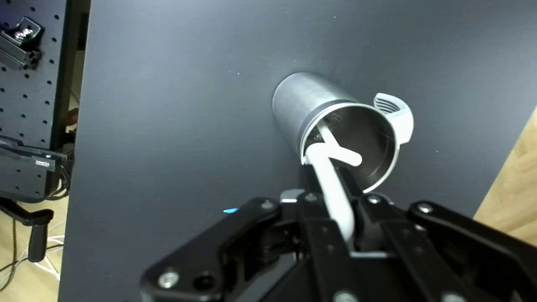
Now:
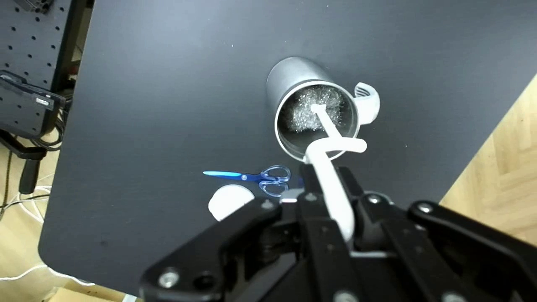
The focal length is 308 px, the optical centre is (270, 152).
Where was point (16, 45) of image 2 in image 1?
[7, 106]
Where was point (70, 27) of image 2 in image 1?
[63, 79]
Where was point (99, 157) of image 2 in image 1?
[110, 212]
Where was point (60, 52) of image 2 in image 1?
[55, 107]
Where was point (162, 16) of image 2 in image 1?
[160, 53]
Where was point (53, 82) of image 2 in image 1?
[52, 139]
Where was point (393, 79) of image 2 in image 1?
[415, 83]
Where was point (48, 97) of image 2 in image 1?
[48, 158]
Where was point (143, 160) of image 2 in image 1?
[158, 207]
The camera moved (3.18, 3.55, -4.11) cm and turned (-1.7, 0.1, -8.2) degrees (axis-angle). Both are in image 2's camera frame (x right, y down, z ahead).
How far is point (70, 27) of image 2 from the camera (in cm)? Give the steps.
Match in image 1: (63, 79)
Lens distortion: small
Corrected for the turn = (63, 79) rotated by (1.7, -0.1, 8.2) degrees = (74, 40)
Shift in y = 40 - 27 = 13 px
Pixels from centre = 40 - 152 = -112 px
Depth = (focal length * move down - pixels from centre * move ahead) / shift = (308 * 3.55 - (-112) * (-4.11)) / 13 = (1093.4 - 460.32) / 13 = 633.08 / 13 = 48.7 cm
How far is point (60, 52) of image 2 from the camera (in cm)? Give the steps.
Match in image 1: (55, 107)
Lens distortion: small
Corrected for the turn = (55, 107) rotated by (1.7, -0.1, 8.2) degrees = (62, 67)
Shift in y = 67 - 52 = 15 px
Pixels from centre = 67 - 152 = -85 px
Depth = (focal length * move down - pixels from centre * move ahead) / shift = (308 * 3.55 - (-85) * (-4.11)) / 15 = (1093.4 - 349.35) / 15 = 744.05 / 15 = 49.6 cm
